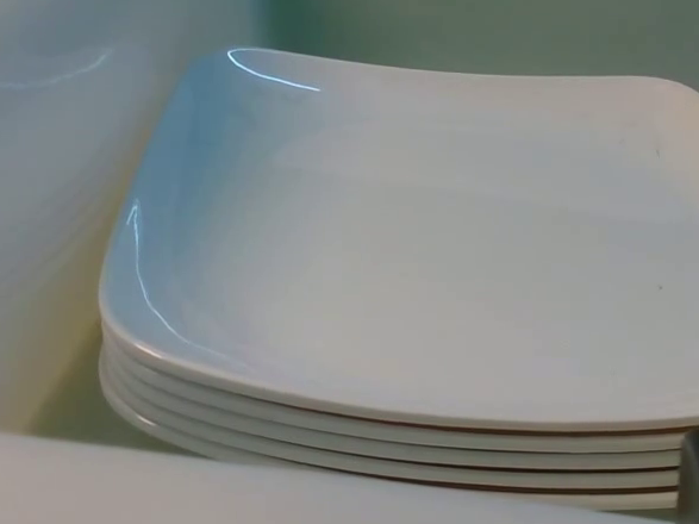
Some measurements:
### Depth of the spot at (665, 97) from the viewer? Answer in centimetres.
45.2 cm

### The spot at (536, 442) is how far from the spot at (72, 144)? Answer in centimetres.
18.2 cm

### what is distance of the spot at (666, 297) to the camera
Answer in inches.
13.8 in

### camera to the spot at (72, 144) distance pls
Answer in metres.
0.366 m

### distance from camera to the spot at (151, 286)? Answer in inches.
13.5 in

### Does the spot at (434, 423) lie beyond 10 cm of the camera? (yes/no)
yes

